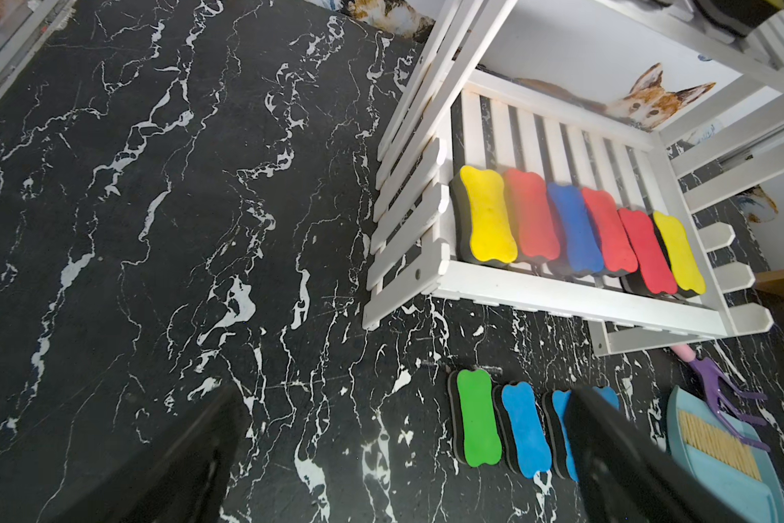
Horizontally, the yellow eraser located at x=683, y=265 is offset from the gripper to the right.
The approach depth from the fingertips to the yellow eraser located at x=683, y=265 is about 18.3 cm.
Only counting the approach direction, the blue eraser located at x=584, y=259 is forward of the fingertip plane by 15.1 cm.
The TCP must translate sideways to align with the blue eraser located at x=584, y=259, by 13.4 cm to the right.
